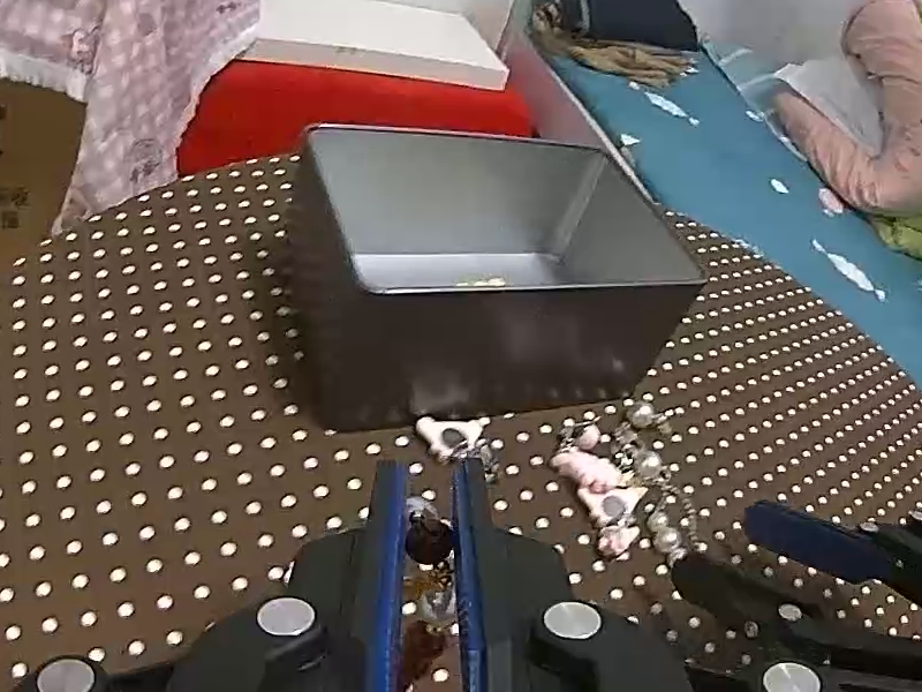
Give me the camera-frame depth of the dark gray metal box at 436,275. 0.330 m
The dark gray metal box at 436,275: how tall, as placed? 0.069 m
